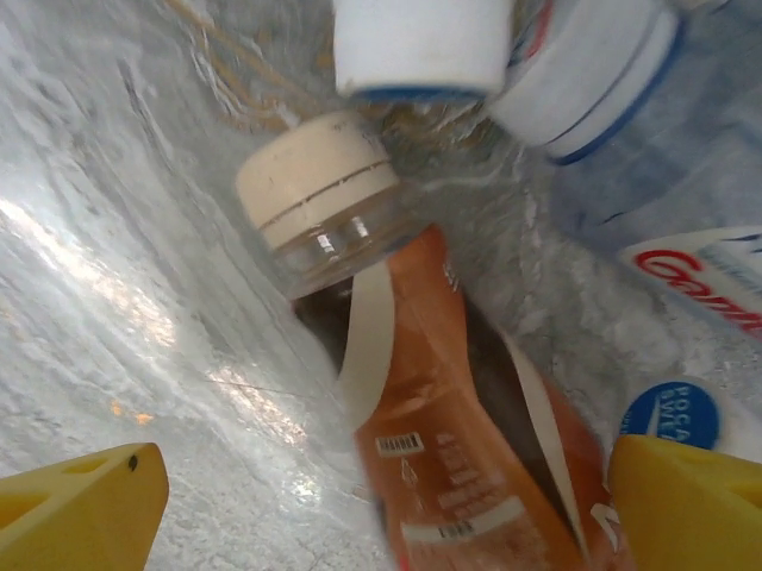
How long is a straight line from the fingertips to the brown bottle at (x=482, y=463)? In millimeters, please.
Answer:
around 19 mm
